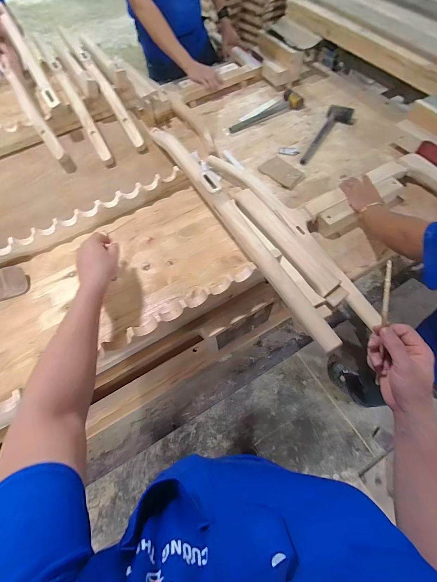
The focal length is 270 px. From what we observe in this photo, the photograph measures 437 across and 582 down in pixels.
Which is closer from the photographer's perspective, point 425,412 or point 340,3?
point 425,412

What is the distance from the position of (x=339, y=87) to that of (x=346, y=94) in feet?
0.190

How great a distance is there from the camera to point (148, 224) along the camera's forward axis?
643 mm

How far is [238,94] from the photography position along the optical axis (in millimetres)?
1160

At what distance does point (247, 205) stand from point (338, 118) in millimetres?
630

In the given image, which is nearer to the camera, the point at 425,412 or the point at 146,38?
the point at 425,412

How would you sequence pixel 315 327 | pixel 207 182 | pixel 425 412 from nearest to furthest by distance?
1. pixel 425 412
2. pixel 315 327
3. pixel 207 182

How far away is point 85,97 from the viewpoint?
802mm

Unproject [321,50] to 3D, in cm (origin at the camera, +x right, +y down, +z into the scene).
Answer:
(45.3, -105.4, 118.5)

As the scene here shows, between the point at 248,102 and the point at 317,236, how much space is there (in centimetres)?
74.9

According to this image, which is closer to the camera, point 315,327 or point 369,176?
point 315,327

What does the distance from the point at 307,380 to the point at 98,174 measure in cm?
124.0

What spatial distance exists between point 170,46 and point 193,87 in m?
0.158

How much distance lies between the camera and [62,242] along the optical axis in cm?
63.3

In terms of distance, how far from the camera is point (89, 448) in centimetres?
59.8

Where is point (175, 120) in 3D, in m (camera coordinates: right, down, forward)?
(-0.174, -0.694, 1.104)

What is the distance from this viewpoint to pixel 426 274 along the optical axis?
0.537 m

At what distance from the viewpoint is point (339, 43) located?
1.107m

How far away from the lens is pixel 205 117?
3.579 feet

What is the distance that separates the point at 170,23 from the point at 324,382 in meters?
1.669

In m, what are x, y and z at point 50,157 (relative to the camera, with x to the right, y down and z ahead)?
(-0.497, -0.395, 0.800)

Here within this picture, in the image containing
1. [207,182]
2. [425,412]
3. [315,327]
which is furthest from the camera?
[207,182]

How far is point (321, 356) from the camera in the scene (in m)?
1.404
